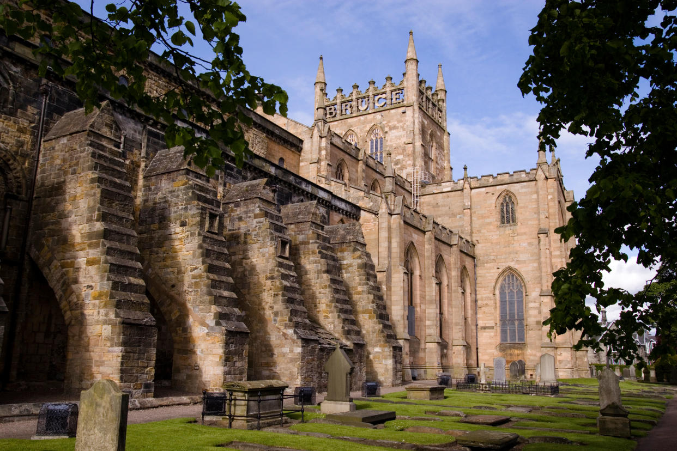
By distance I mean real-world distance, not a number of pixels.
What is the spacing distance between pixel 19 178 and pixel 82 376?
5.54 metres

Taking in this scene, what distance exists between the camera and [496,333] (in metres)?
41.7

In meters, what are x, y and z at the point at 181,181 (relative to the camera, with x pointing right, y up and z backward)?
(-4.75, 1.34, -17.73)

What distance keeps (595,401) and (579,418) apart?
596cm

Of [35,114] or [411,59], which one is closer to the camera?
[35,114]

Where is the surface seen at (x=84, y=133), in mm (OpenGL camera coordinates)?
(-6426, 2326, -14883)

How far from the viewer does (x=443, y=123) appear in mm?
56219

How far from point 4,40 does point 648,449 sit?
58.3 feet

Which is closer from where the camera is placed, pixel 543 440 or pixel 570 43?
pixel 570 43

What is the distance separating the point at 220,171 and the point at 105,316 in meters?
10.5

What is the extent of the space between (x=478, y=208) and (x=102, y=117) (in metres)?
33.6

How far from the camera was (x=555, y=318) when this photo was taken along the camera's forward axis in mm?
7039

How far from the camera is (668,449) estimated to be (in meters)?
10.7

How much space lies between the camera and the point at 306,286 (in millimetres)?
23938

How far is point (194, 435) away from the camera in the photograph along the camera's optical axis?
10625 millimetres

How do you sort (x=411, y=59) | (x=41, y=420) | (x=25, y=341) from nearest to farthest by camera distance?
(x=41, y=420) < (x=25, y=341) < (x=411, y=59)

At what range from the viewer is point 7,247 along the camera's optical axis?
14586 mm

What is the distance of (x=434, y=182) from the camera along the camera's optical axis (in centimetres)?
5041

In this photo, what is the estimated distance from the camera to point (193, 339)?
53.0 feet

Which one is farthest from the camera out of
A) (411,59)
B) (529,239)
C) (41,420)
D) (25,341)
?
(411,59)

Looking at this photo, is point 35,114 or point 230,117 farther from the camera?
point 35,114

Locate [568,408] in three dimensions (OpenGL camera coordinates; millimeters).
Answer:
(7042, -5592, -17969)

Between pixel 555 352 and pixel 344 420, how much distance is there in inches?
1104
